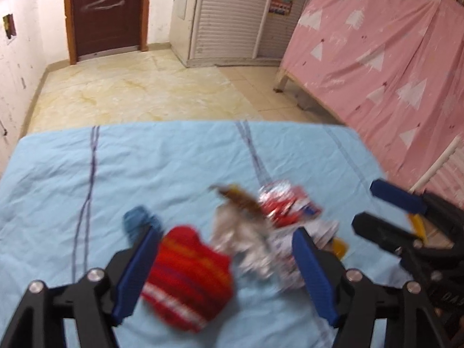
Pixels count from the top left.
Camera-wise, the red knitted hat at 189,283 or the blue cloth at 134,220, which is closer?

The red knitted hat

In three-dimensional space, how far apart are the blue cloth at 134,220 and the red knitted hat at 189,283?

0.068 metres

